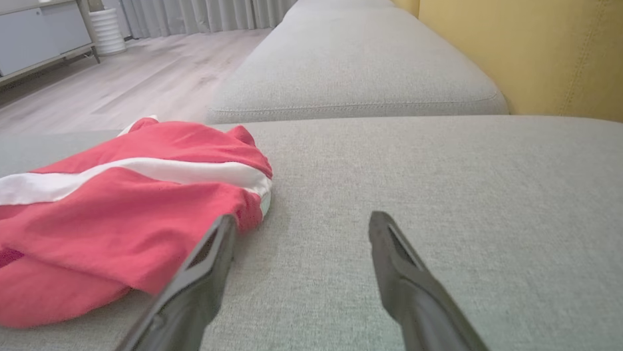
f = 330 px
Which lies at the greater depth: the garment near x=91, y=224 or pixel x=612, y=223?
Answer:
Pixel x=612, y=223
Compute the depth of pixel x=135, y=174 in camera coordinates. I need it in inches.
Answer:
7.7 inches
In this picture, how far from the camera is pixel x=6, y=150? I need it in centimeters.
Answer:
40.5 centimeters
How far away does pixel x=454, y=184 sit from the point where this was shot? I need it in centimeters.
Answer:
26.5 centimeters
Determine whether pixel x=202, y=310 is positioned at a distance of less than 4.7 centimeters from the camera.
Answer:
Nope
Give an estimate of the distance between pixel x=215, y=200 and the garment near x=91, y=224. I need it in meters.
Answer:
0.072 meters
